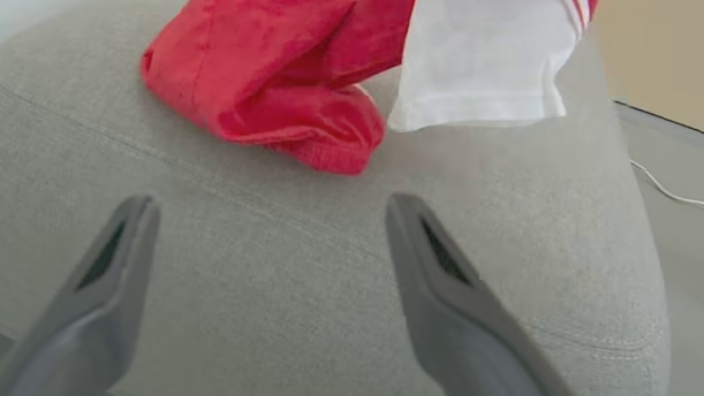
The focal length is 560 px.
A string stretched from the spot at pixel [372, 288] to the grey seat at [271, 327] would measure 2.8in.
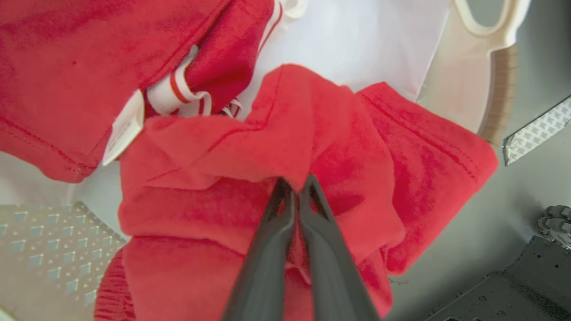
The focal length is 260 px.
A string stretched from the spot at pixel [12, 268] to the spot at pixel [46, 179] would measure 2.2in.
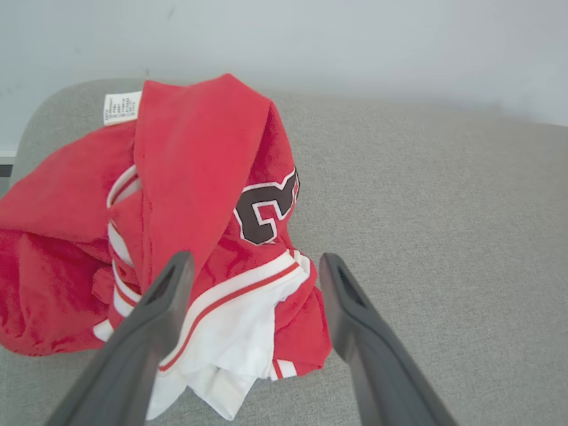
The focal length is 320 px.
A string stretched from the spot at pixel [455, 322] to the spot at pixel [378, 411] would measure 10.4in.
